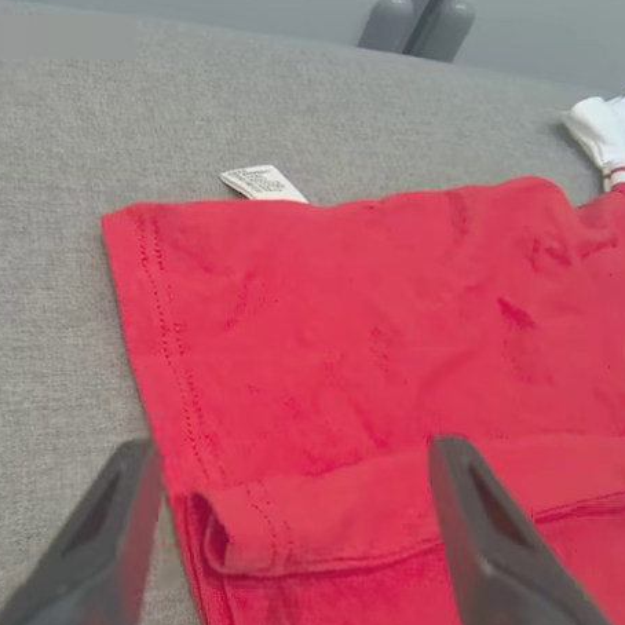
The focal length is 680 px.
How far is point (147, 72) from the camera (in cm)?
28.0
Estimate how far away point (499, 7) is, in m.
0.633
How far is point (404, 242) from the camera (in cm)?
26.2
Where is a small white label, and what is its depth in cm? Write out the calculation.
Pixel: (260, 183)
Endpoints: (220, 178), (290, 184)
Apparent span = sqrt((290 - 220)^2 + (184 - 178)^2) = 70 px
Physical span: about 2.7 cm
Distance = focal length * physical span / apparent span = 680 * 2.7 / 70 = 26.2 cm
